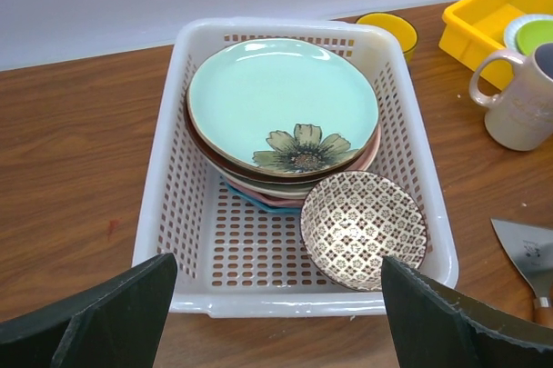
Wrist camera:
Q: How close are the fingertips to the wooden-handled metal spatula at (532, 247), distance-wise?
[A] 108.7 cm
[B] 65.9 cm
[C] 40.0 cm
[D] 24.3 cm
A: C
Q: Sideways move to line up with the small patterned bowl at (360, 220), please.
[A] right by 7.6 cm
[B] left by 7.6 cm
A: A
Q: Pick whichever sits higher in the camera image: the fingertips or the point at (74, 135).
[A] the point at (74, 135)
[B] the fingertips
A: A
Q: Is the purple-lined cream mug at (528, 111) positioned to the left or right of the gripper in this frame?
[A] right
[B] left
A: A
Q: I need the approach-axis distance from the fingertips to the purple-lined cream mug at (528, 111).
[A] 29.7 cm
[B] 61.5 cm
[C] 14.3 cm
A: A
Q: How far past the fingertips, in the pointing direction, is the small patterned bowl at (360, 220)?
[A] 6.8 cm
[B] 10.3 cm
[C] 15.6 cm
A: C
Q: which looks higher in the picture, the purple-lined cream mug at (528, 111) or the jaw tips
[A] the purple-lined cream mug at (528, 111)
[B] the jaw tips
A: A
